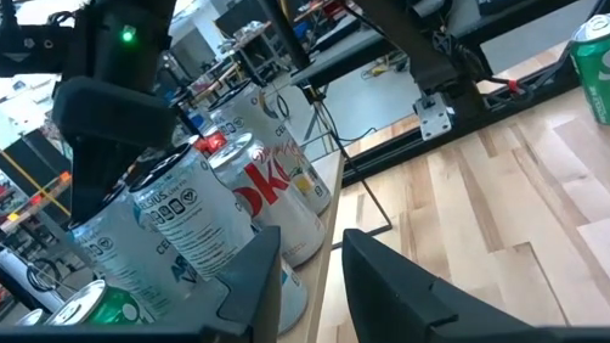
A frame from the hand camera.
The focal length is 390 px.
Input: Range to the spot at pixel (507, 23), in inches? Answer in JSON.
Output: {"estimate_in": 34.9}
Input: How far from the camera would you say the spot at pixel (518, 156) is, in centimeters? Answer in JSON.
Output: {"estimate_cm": 56.2}
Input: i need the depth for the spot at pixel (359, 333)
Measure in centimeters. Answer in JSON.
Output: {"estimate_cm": 9.2}
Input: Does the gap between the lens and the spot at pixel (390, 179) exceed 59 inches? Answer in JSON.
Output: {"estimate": false}
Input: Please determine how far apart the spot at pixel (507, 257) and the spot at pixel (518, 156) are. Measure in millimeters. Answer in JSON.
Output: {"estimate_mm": 185}
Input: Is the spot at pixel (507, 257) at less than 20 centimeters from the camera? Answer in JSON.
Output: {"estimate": false}
